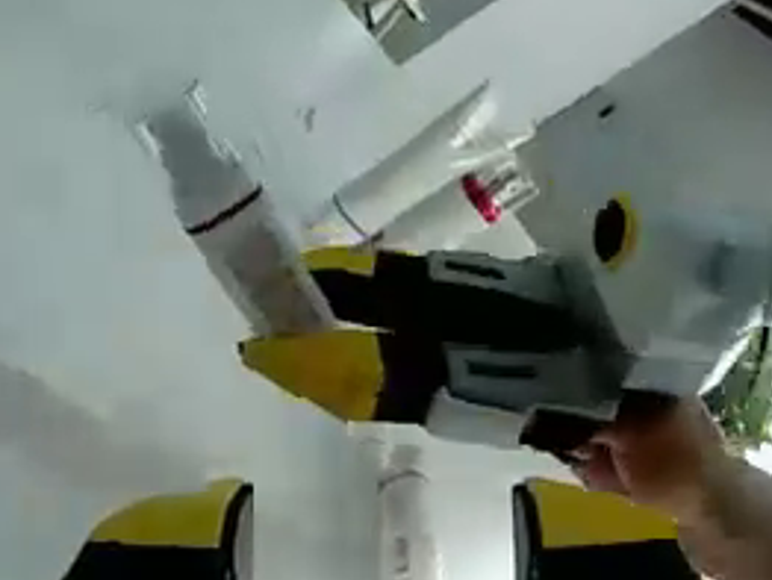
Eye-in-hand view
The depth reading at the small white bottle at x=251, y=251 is 19 centimeters.
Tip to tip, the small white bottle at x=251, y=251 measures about 9 centimeters.
